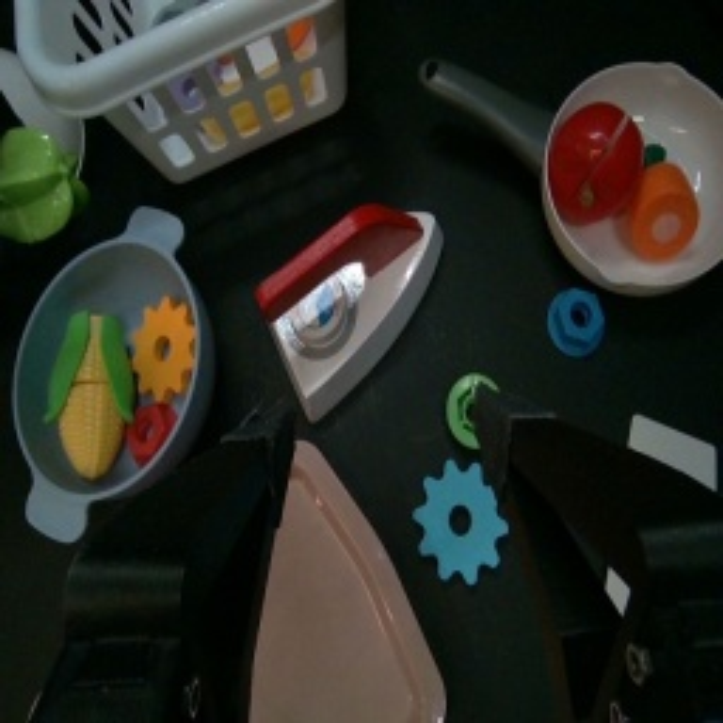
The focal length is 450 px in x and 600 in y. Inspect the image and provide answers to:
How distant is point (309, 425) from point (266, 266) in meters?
0.09

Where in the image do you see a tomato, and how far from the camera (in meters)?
(636, 170), 0.257 meters

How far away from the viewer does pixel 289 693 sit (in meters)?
0.25

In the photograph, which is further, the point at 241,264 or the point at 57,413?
the point at 241,264

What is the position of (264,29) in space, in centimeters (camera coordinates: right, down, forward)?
(-5.5, -13.6, 24.2)

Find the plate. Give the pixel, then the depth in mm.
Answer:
(354, 600), 261 mm

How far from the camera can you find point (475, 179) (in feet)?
1.04

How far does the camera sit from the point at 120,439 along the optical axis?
0.909 feet

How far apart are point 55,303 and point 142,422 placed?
0.258 ft

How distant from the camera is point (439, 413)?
11.15 inches

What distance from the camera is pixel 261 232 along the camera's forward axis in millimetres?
327

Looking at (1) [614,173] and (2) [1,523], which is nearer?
(1) [614,173]

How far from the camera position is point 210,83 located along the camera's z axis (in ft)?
0.89

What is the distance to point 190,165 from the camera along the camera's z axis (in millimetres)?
322

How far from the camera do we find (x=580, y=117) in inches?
10.25

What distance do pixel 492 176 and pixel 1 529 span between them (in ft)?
1.27

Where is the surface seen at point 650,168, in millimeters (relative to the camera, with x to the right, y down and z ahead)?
(174, -87, 265)

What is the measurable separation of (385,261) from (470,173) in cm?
9.3

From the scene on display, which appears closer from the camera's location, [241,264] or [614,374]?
[614,374]
